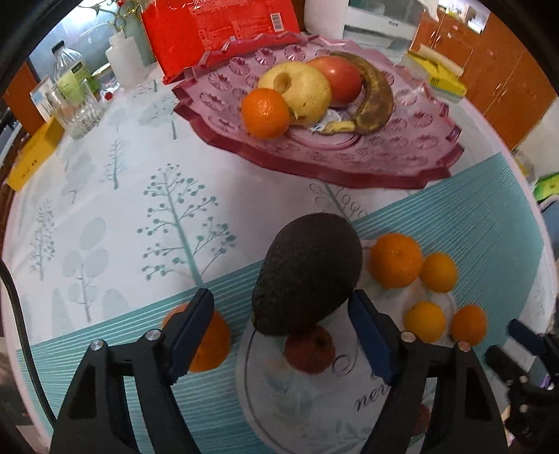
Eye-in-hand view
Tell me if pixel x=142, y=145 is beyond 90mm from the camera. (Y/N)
Y

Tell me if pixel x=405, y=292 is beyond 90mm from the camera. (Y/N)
Y

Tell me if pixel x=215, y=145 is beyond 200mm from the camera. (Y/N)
N

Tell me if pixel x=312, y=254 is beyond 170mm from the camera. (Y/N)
N

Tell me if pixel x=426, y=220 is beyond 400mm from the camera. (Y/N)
N

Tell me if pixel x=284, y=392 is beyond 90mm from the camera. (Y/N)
Y

